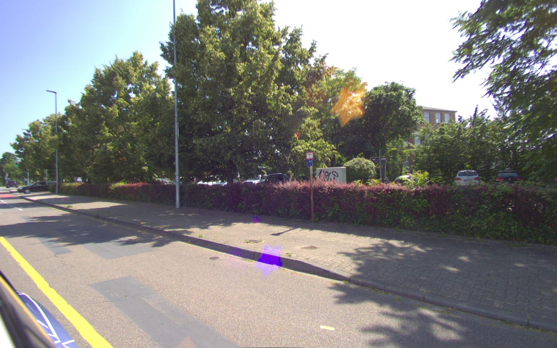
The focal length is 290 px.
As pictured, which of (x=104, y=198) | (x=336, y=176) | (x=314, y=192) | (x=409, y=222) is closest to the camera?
(x=409, y=222)

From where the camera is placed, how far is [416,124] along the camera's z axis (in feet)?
66.6

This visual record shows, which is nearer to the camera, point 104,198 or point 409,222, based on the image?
point 409,222

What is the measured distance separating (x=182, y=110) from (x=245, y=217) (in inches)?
234

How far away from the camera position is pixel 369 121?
22821mm

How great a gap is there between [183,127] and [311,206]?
784 centimetres

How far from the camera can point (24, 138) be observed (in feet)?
138

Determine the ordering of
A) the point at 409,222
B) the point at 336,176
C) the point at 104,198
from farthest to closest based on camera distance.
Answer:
the point at 104,198 → the point at 336,176 → the point at 409,222

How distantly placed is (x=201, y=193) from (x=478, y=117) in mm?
27144

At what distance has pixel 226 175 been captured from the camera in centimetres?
1713

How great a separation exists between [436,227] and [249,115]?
6822 millimetres

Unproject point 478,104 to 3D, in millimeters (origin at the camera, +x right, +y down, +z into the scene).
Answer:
(18971, -6221, 26891)

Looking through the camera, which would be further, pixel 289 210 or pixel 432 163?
pixel 432 163

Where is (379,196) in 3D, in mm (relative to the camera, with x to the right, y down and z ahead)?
(2654, 569, 7307)

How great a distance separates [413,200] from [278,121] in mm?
6204

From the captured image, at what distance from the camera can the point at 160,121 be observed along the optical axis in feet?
46.2

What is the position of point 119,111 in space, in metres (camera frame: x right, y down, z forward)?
(-11.89, -4.63, 22.24)

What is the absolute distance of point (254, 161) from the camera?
41.6 feet

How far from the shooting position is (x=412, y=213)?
6.83 meters

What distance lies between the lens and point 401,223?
6.98 meters

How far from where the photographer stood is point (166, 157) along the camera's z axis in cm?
1430

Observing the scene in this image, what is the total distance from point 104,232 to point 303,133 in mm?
10484
